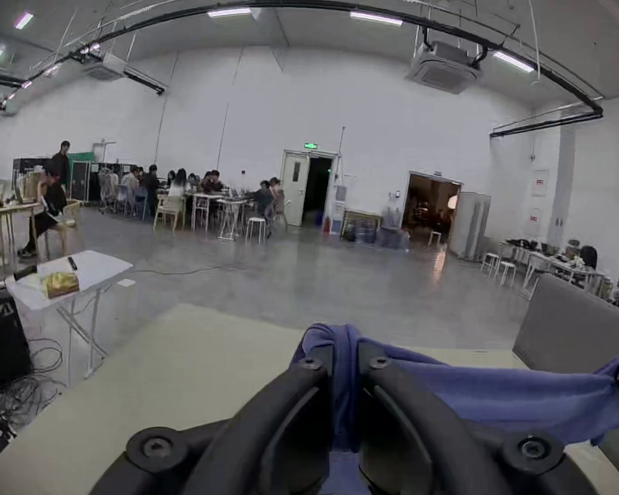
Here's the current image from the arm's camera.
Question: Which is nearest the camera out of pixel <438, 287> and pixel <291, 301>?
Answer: pixel <291, 301>

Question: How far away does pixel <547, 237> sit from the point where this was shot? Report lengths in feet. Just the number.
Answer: 16.2

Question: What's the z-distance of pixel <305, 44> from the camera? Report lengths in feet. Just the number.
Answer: 18.9

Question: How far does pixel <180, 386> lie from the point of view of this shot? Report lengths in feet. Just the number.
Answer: 2.5

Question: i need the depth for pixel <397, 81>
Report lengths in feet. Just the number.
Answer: 19.0

